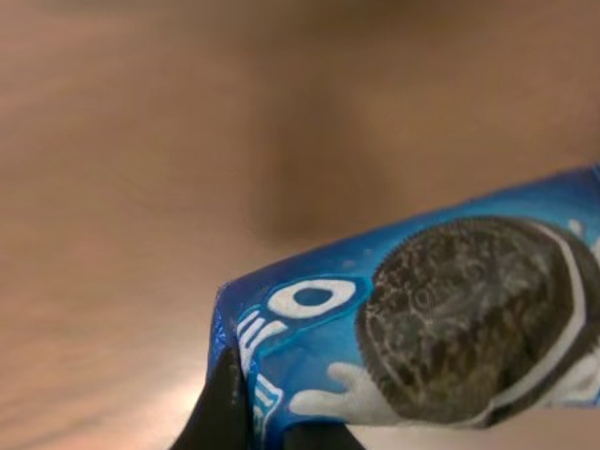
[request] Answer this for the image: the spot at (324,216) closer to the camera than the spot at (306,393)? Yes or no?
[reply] No
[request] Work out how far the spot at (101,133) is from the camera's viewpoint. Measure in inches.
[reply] 8.5
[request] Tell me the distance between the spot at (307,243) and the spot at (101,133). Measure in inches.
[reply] 4.8
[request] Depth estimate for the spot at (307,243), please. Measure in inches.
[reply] 8.8
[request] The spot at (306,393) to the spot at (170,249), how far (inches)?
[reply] 6.7
